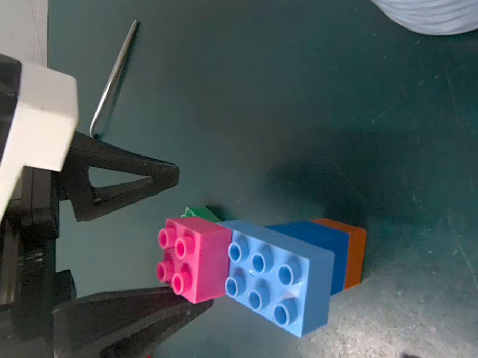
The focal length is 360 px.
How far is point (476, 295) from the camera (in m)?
0.17
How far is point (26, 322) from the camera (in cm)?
17.2
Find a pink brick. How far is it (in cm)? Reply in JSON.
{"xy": [193, 241], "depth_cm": 16.7}
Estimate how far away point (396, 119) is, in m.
0.20
